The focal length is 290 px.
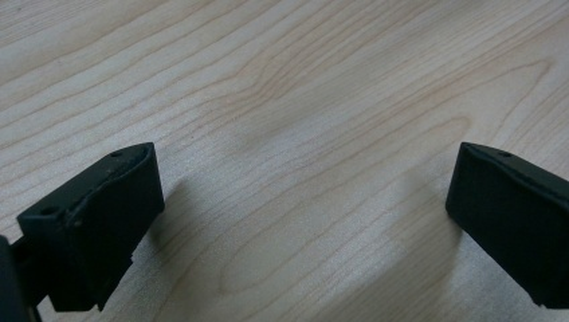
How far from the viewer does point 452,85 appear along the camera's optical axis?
0.13 metres

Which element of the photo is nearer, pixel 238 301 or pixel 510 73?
pixel 238 301

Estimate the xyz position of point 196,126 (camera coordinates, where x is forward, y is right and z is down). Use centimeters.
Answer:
(11.1, -3.3, -1.3)

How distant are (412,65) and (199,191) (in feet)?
0.35

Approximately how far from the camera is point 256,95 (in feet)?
0.38

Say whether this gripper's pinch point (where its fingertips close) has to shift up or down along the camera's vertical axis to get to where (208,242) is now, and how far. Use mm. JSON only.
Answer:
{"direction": "down", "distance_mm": 23}

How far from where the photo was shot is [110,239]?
0.239 ft

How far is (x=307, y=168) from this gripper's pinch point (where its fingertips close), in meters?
0.005

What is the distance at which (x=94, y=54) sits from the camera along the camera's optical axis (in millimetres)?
107

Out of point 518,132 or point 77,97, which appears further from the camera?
point 518,132

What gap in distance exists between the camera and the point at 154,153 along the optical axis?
0.09 m

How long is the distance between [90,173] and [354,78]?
0.337 feet

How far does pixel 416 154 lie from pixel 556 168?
0.07 m

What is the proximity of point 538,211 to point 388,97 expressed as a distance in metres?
0.07

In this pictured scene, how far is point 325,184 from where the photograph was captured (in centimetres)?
11.5

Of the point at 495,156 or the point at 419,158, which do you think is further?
the point at 419,158

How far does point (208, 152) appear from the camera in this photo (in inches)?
4.33

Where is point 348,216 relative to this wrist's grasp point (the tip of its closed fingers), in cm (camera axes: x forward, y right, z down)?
(0.3, 1.5, 1.6)

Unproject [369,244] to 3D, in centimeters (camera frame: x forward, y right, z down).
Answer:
(11.6, 3.5, 3.4)

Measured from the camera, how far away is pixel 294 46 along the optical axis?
123 millimetres

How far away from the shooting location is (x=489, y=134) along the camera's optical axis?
5.17 inches

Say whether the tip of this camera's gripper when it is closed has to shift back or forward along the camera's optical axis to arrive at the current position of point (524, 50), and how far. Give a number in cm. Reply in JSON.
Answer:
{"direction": "forward", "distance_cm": 2.8}

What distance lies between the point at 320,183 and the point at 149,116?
7.0 cm

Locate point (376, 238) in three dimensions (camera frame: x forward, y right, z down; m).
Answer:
(0.117, 0.038, 0.031)
